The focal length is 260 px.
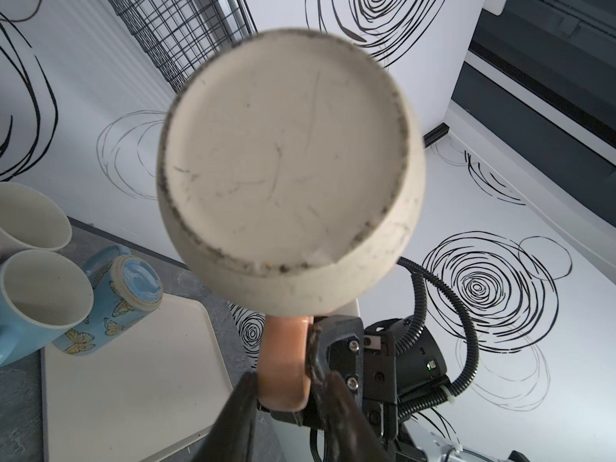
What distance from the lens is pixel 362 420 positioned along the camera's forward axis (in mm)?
69

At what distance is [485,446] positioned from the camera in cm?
63.8

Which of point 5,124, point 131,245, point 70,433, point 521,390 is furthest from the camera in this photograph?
point 521,390

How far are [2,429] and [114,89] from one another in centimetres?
40.4

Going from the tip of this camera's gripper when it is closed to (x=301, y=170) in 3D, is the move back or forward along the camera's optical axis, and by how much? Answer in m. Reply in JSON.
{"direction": "back", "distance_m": 0.026}

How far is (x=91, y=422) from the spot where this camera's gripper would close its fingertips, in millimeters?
370

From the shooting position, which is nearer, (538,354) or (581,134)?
(538,354)

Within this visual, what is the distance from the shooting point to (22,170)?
374 mm

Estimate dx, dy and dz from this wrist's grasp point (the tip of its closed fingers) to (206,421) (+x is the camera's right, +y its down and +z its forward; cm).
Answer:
(-18.6, 28.4, 37.9)

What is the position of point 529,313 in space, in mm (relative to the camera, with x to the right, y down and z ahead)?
(575, 202, 710)

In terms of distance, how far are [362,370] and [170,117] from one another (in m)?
0.18

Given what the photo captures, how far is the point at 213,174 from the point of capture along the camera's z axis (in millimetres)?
68

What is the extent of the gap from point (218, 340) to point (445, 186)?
2.698ft

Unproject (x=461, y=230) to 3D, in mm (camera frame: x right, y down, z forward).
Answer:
(464, -1, 819)

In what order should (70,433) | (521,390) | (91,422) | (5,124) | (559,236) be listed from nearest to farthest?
(70,433), (91,422), (5,124), (521,390), (559,236)

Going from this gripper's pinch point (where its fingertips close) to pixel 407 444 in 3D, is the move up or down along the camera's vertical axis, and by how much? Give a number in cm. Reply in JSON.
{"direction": "down", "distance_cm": 14.4}

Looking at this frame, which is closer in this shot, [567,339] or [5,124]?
[5,124]

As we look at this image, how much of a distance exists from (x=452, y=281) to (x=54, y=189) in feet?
3.11

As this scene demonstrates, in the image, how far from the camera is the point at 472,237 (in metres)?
0.81

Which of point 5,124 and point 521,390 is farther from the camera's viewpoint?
point 521,390

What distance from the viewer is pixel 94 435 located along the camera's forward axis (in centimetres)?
29.1

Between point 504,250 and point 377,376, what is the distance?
772 millimetres

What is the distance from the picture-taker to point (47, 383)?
26.7 cm

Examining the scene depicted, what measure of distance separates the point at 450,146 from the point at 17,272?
3.529 ft

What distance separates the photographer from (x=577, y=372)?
650mm

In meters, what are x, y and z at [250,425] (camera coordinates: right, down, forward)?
(-0.018, 0.056, 0.077)

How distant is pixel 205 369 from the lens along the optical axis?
0.55 m
